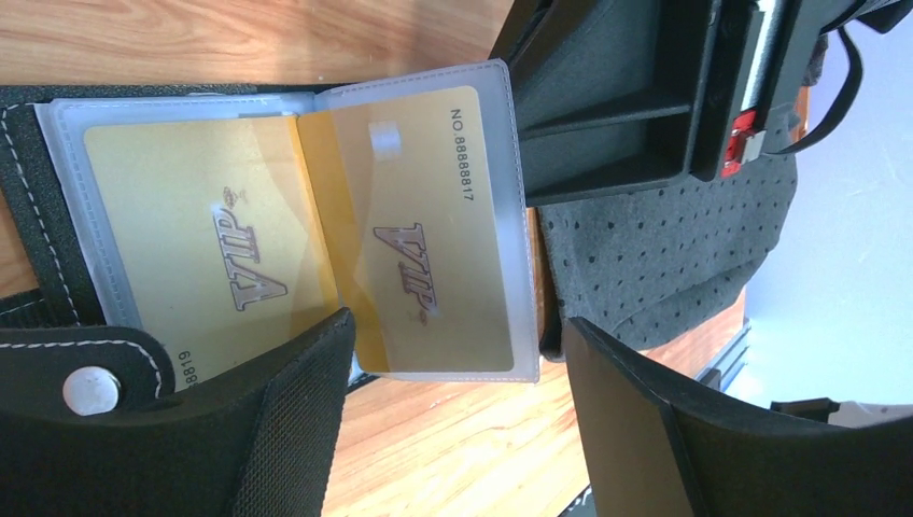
The gripper must shift which way to line up with the black card holder at pixel (32,215), left or right?
left
